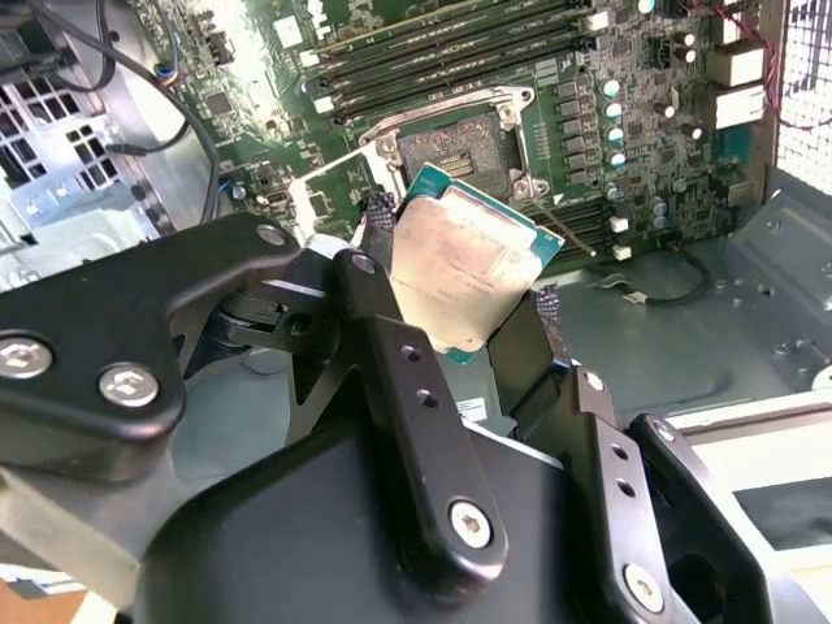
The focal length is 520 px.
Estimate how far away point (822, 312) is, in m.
0.217
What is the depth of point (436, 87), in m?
0.283
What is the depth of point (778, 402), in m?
0.210
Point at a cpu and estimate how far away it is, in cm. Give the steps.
Location: (462, 267)
Opposite edges: (393, 232), (517, 303)
Apparent span = sqrt((517 - 393)^2 + (303 - 232)^2) = 143 px
True span: about 4.2 cm
Distance = focal length * true span / apparent span = 520 * 4.2 / 143 = 15.3 cm
